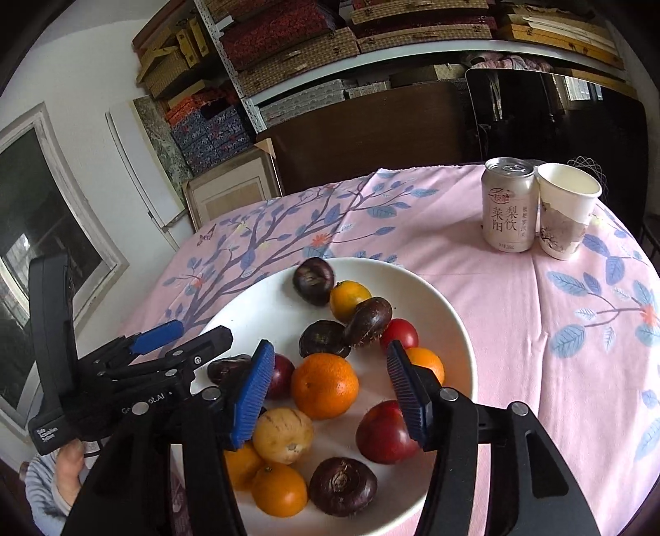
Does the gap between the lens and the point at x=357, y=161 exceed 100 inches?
No.
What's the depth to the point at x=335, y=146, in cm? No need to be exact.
Approx. 96 centimetres.
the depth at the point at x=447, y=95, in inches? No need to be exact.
Approx. 27 inches.
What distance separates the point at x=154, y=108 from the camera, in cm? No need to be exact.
Approx. 97 centimetres.
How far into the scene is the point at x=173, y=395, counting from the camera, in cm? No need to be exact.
Approx. 10 centimetres.
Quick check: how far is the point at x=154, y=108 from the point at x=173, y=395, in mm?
Approx. 1712 millimetres.
